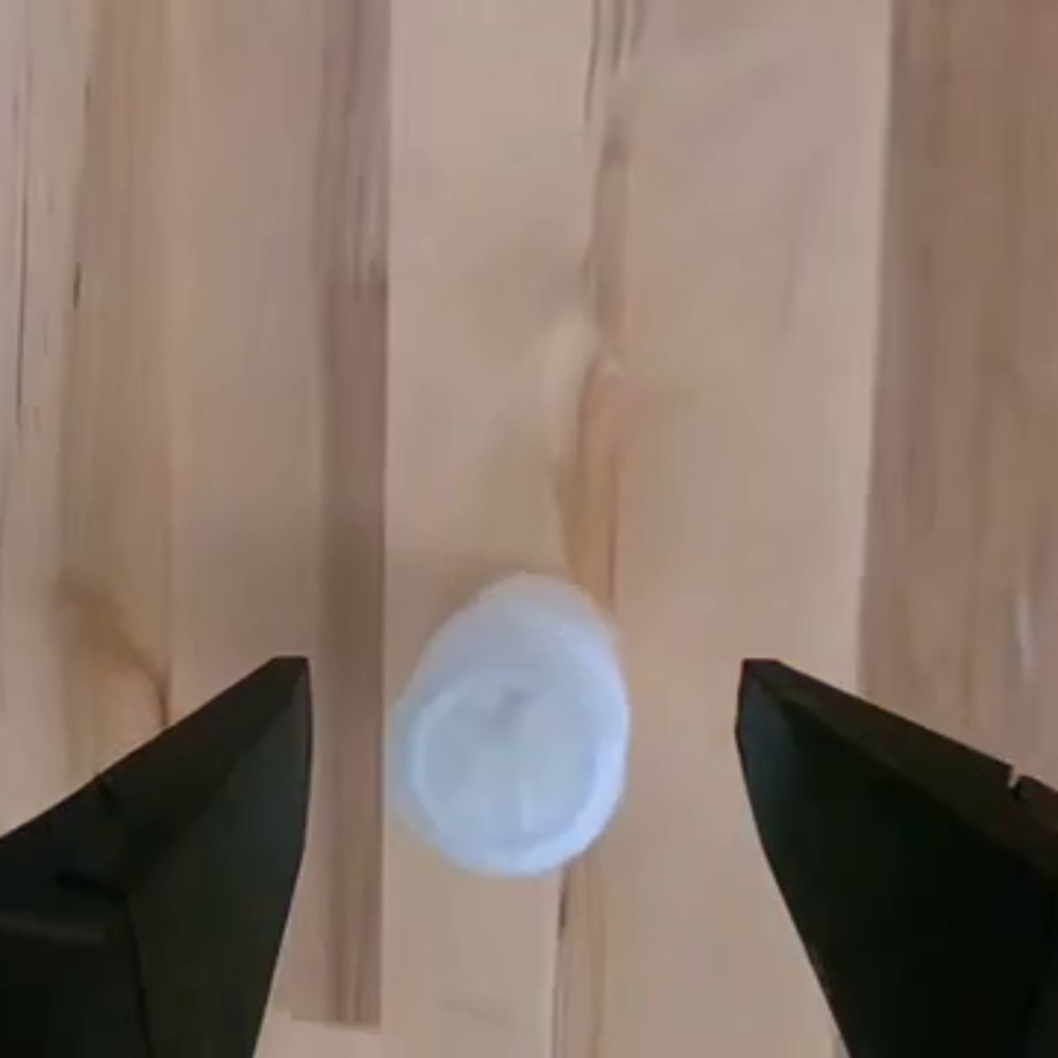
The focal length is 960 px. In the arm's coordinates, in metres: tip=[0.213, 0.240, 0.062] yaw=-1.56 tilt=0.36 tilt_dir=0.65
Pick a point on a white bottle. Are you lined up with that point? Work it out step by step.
White bottle: pixel (506, 739)
Spot straight below the gripper: (554, 664)
Gap right in the image ≈ -0.006 m
Gap up in the image ≈ -0.010 m
Image right, in the arm's axes = (cos(yaw), sin(yaw)) = (cos(-1.56), sin(-1.56)) = (0.011, -1.000)
Image up, in the arm's axes = (-sin(yaw), cos(yaw)) = (1.000, 0.011)
Move = gap right · image right + gap up · image up = -0.006 · (0.011, -1.000) + (-0.010) · (1.000, 0.011) = (-0.010, 0.006) m
New position = tip + move = (0.213, 0.240) + (-0.010, 0.006) = (0.203, 0.246) m
Length of the move = √((-0.010)² + 0.006²) = 0.012 m
Lined up (within 0.02 m)? 0.012 < 0.02, so yes
